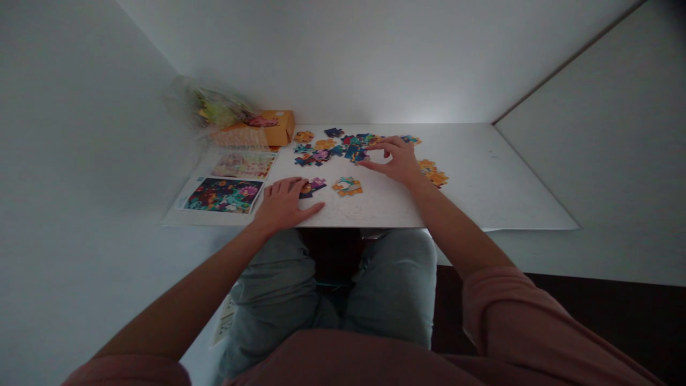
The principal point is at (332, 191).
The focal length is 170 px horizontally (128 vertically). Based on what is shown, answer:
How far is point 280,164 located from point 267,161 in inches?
1.62

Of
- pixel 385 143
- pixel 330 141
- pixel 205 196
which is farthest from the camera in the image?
pixel 330 141

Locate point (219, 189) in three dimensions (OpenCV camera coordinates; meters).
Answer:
(-0.281, -0.005, 0.412)

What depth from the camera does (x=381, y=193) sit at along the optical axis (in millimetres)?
397

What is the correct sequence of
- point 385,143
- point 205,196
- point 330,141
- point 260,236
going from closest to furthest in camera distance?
point 260,236, point 385,143, point 205,196, point 330,141

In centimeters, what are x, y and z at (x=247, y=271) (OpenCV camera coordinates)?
(-19.1, 24.0, 37.1)

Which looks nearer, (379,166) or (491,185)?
(379,166)

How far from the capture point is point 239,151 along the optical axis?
455 millimetres

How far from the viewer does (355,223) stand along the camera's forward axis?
35.6 cm

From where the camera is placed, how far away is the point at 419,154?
0.469 metres

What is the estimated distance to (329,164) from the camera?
454 mm

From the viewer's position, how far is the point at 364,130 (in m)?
0.527

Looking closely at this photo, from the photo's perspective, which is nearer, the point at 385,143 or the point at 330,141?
the point at 385,143

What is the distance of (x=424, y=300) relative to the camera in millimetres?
358

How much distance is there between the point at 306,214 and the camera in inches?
13.76

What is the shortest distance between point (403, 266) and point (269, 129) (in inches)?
22.33

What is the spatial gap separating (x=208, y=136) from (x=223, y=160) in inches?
3.25

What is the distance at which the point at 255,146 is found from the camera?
0.448 m

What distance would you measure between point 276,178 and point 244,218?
14.7 centimetres

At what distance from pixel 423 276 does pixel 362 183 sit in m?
0.306

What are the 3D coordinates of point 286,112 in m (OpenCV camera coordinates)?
(-0.134, -0.307, 0.489)

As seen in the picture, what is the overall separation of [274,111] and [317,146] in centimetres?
19.4

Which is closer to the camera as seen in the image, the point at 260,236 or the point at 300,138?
the point at 260,236
